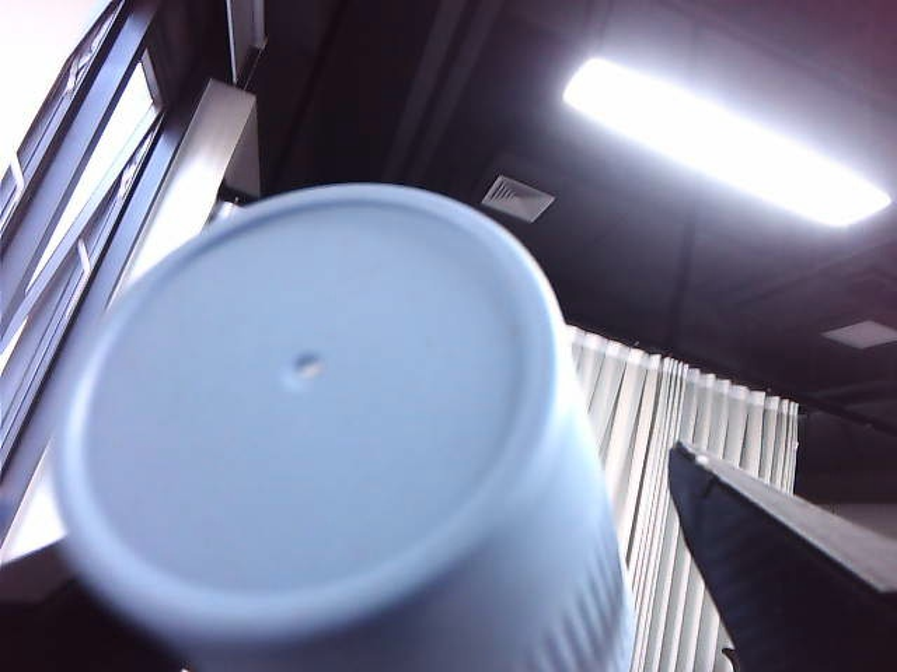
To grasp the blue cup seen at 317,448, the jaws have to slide left.
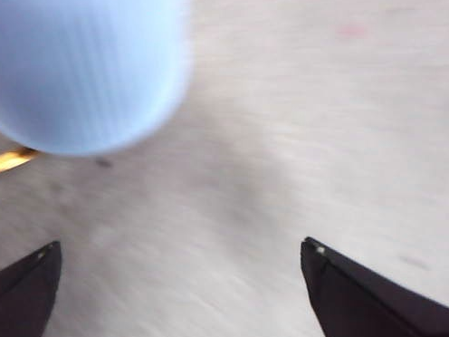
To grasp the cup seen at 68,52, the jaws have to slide left.
